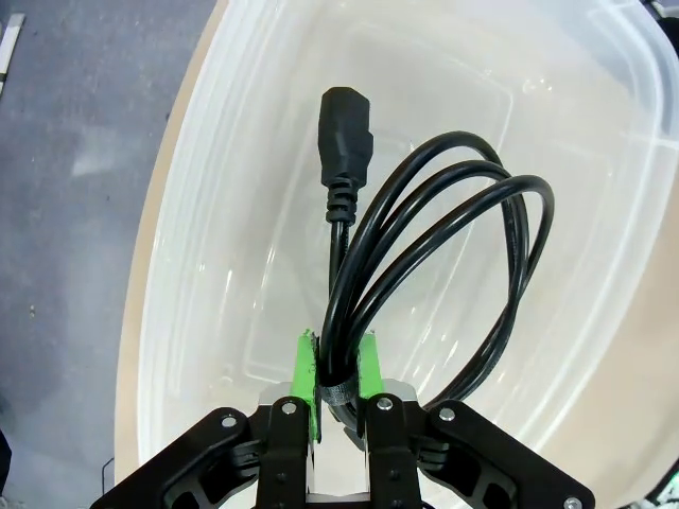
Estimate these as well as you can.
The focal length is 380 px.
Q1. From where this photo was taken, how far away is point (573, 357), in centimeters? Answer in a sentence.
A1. Point (573, 357) is at a depth of 17.8 centimeters.

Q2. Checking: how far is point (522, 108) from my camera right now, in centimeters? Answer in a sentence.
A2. Looking through the camera, point (522, 108) is about 22.9 centimeters away.

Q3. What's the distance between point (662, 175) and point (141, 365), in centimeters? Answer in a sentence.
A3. From point (662, 175) to point (141, 365) it is 24.9 centimeters.

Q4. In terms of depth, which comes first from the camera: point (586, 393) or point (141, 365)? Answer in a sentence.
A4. Out of point (586, 393) and point (141, 365), closest to the camera is point (141, 365).

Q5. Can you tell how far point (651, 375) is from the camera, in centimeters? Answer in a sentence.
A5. From the viewpoint of this photo, point (651, 375) is 40.1 centimeters away.

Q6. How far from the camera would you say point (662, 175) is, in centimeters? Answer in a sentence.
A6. Looking through the camera, point (662, 175) is about 14.2 centimeters away.

